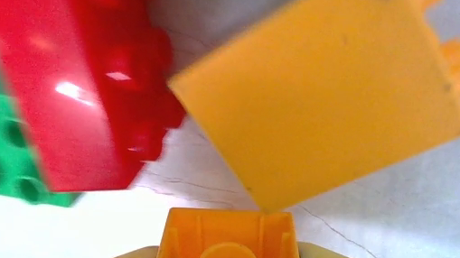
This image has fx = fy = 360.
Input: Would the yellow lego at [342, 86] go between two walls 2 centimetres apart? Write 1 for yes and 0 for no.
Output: 0
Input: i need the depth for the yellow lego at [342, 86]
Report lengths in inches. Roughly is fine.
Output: 2
